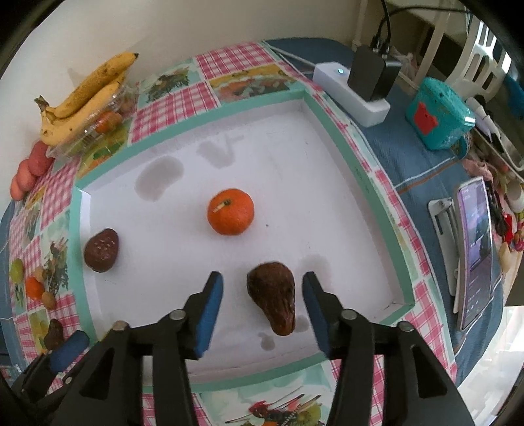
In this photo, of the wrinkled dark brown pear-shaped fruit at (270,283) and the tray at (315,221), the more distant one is the tray.
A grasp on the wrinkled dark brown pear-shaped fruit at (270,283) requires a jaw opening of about 0.028 m.
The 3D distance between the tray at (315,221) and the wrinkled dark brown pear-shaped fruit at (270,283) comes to 0.069 m.
